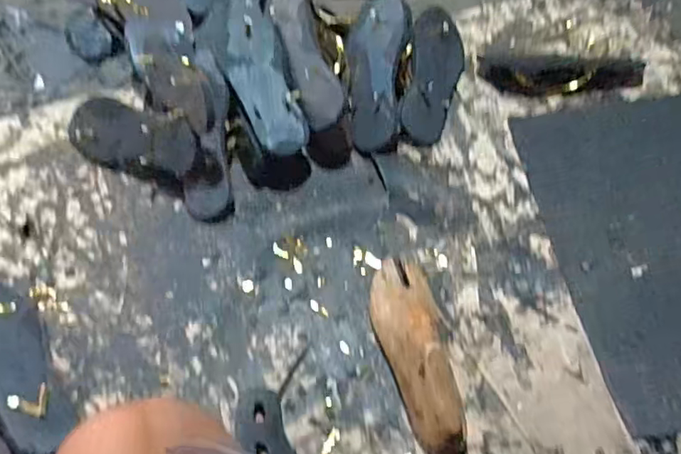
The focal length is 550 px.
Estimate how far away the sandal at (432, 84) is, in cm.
82.8
